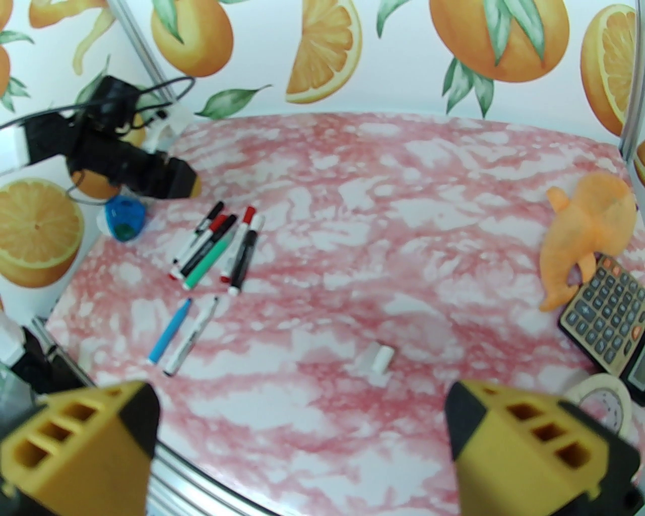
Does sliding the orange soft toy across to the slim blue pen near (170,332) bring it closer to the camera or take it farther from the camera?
farther

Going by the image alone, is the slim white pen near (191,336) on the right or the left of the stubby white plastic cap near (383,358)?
left

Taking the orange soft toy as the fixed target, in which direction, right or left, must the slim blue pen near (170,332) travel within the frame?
right

